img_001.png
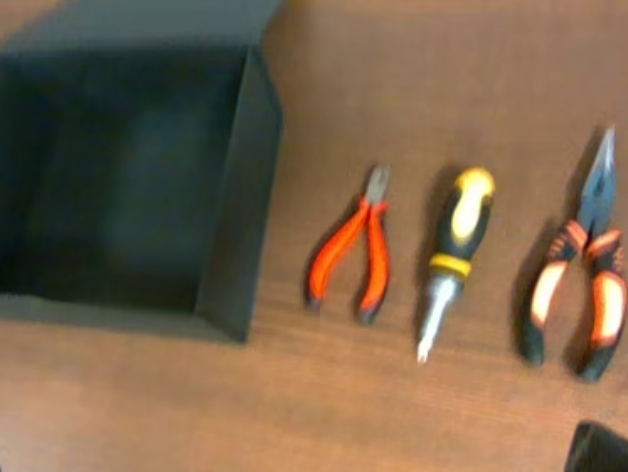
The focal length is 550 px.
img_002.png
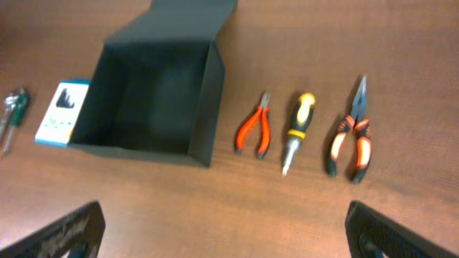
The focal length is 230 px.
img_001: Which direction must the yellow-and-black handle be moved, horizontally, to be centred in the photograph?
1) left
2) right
1)

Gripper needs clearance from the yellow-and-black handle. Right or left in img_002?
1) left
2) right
1)

